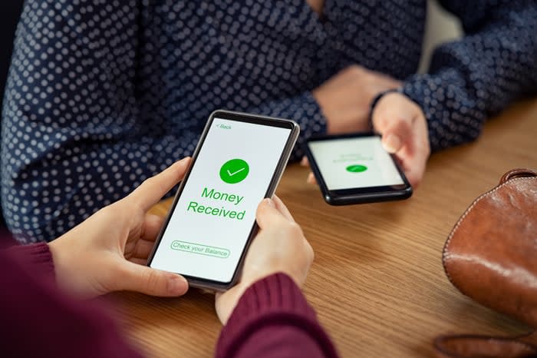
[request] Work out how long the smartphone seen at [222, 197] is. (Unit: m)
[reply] 0.142
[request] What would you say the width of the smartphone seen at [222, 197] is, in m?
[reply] 0.063
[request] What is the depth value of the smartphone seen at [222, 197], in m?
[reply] 0.761
